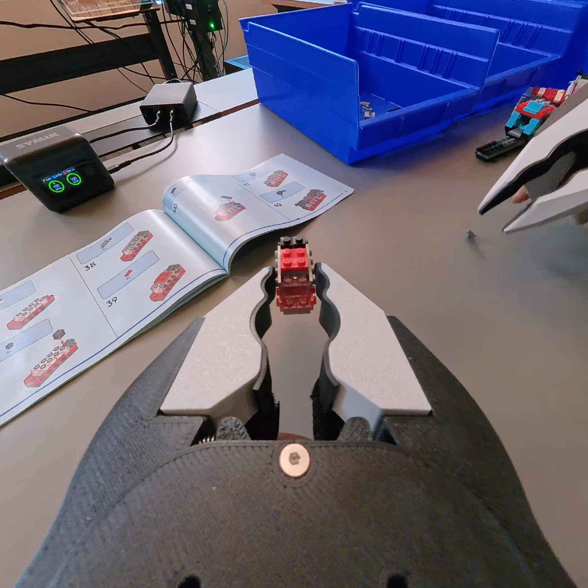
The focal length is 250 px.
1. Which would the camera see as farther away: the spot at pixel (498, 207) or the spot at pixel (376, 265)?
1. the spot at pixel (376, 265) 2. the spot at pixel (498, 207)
2.
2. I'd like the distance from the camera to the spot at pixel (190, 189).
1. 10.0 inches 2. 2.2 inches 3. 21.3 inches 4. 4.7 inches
1.
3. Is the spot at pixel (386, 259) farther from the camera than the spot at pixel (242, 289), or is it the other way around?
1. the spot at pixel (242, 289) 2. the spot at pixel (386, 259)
2.
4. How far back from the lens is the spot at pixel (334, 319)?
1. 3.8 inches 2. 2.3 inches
1.
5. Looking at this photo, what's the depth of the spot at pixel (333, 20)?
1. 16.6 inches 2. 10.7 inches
1.
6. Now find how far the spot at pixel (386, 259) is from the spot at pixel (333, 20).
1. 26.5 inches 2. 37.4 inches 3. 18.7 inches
3.
